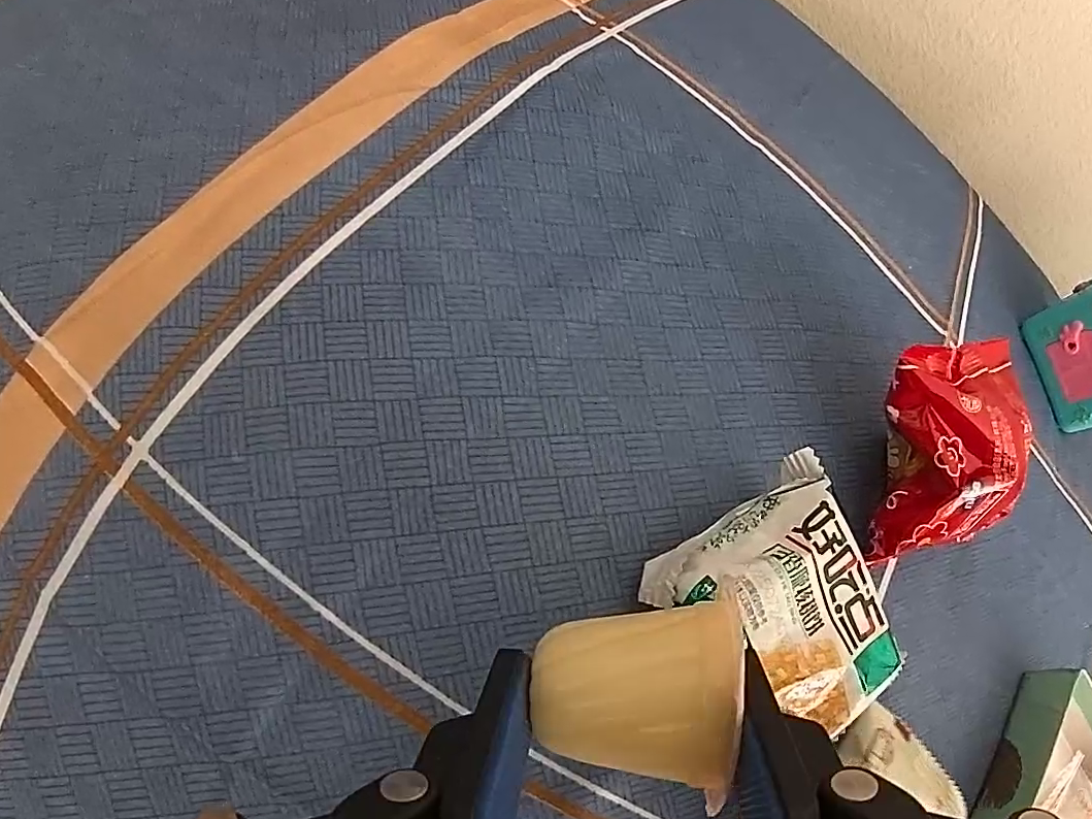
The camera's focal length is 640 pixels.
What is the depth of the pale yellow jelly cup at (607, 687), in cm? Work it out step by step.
Actual size ~ 3.5 cm
Edge pixels: (531, 683), (741, 696)
Apparent size = sqrt((741 - 531)**2 + (696 - 683)**2) = 210 px
Distance = focal length * actual size / apparent size = 640 * 3.5 / 210 = 10.7 cm
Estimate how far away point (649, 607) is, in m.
0.164
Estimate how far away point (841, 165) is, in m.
0.246
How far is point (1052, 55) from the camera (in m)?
0.240
